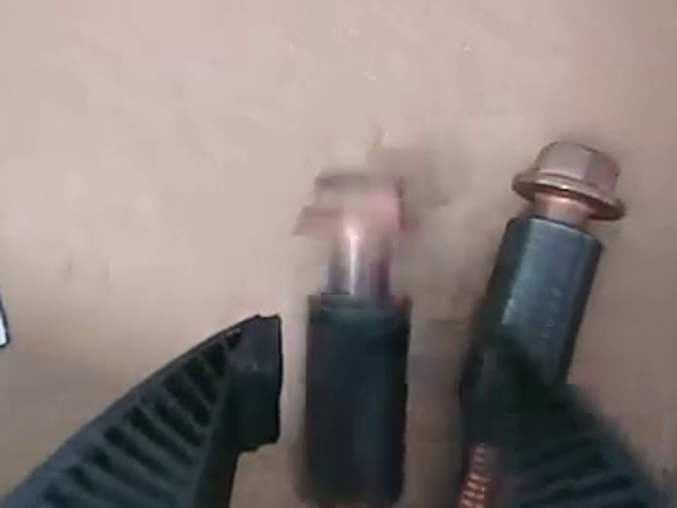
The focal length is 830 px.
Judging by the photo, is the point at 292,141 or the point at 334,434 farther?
the point at 292,141

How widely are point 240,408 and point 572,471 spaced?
4.6 cm

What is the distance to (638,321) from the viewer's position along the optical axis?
0.16 meters

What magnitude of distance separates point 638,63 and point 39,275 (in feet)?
0.41

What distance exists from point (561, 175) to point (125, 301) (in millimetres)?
83

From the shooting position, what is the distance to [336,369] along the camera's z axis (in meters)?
0.14

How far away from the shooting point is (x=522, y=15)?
0.17 metres

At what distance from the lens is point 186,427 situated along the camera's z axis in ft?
0.35

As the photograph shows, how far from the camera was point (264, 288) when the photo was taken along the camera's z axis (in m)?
0.16

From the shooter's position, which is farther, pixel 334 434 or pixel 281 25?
pixel 281 25

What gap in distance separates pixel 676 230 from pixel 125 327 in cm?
10.7

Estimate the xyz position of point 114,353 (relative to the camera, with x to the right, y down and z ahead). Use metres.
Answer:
(-0.041, 0.018, 0.156)

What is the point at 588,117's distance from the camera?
165mm

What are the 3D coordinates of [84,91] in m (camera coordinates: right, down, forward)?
(-0.049, -0.032, 0.162)

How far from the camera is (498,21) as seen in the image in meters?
0.17

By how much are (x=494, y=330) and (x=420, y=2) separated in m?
0.07

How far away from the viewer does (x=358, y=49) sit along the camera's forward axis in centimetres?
16.5

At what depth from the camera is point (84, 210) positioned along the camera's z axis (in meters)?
0.16

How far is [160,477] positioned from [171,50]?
9.4cm

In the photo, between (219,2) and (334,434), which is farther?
(219,2)

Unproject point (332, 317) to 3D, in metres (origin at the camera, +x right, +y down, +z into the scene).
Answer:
(-0.001, 0.010, 0.137)
